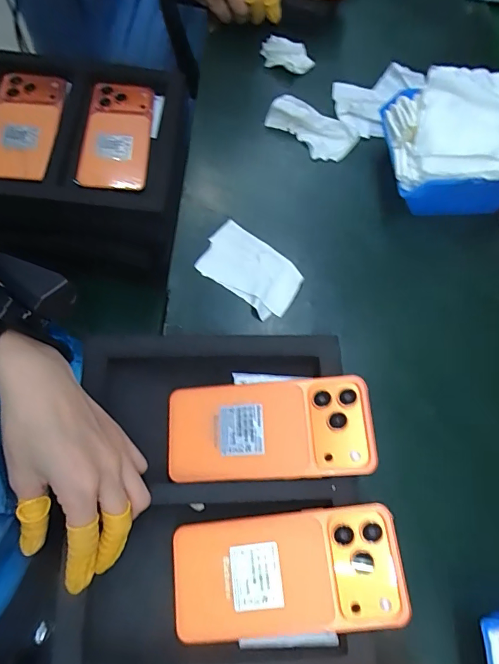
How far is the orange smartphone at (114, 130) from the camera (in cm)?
51.8
